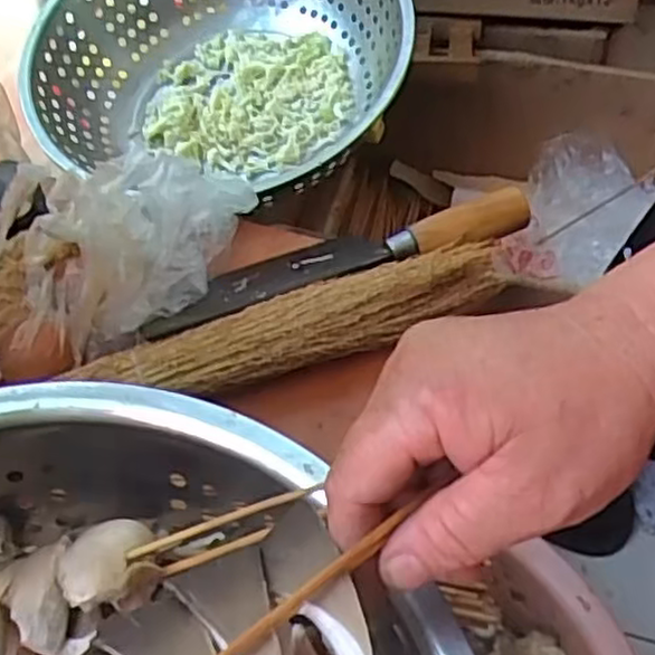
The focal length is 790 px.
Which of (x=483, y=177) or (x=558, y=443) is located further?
(x=483, y=177)

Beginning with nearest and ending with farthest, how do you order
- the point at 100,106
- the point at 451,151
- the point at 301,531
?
the point at 301,531 < the point at 100,106 < the point at 451,151

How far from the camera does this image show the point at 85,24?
2.412 ft

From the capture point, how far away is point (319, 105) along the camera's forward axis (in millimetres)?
739

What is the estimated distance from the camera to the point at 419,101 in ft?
2.765

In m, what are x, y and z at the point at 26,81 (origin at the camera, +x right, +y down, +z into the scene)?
(-0.255, -0.208, 0.664)

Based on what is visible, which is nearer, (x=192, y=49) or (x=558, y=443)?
(x=558, y=443)

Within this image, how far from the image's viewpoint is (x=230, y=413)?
36.5 centimetres

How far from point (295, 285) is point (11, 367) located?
17.9cm

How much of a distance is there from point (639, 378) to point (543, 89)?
26.11 inches

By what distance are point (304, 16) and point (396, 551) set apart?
63.6 centimetres

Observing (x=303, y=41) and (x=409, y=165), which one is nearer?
(x=303, y=41)

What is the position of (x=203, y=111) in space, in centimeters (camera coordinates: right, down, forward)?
(-11.7, -20.5, 74.5)

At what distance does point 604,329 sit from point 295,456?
0.158 metres

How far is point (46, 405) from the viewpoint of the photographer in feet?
1.219

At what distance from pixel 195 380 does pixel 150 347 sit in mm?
34

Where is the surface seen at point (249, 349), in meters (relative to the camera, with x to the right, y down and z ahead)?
(-0.047, 0.013, 0.480)

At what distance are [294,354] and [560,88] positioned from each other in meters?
0.506

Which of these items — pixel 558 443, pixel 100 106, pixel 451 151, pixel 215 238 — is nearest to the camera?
pixel 558 443

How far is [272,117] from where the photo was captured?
733mm

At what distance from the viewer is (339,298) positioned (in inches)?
19.42

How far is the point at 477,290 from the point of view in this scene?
0.524 m

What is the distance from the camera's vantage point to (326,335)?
19.39 inches
